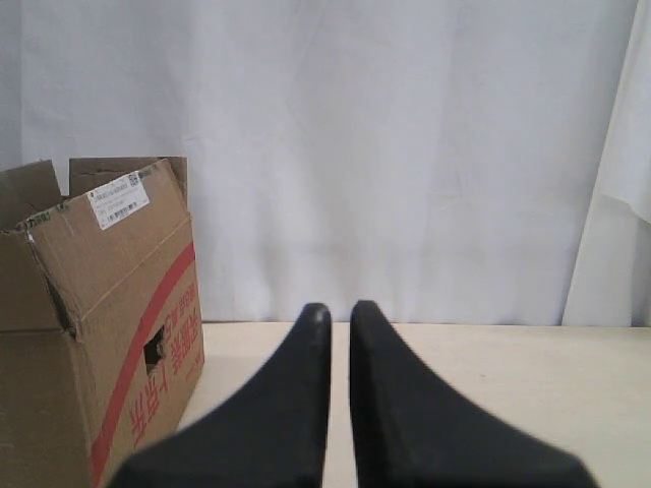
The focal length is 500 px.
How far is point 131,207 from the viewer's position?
0.425 metres

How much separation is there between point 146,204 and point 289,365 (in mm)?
400

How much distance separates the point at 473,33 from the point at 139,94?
1.357ft

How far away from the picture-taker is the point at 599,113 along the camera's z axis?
609mm

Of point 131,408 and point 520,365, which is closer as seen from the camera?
point 131,408

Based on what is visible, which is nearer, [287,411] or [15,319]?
[287,411]

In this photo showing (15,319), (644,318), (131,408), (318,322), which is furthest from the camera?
(644,318)

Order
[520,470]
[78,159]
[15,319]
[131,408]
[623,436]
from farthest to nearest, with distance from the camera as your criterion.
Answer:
1. [78,159]
2. [623,436]
3. [131,408]
4. [15,319]
5. [520,470]

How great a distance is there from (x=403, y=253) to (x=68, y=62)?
1.614 feet

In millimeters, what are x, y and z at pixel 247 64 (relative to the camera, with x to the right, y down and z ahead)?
(-94, -195, 616)

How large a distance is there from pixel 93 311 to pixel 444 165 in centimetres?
45.2

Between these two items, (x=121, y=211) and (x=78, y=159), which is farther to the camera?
(x=78, y=159)

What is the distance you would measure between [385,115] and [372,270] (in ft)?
0.684

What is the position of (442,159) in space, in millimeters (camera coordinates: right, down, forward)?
(150, -82, 634)

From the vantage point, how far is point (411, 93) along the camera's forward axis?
61.1 centimetres

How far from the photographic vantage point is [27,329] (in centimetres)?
29.3

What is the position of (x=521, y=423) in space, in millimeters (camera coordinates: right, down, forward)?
(178, 181, 457)

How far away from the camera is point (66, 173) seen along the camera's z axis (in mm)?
569

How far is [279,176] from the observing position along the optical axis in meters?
0.654

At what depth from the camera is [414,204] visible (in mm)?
654

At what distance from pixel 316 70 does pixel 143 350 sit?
1.237 feet

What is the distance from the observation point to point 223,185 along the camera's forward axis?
2.169 ft

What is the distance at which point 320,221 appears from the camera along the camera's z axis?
670mm
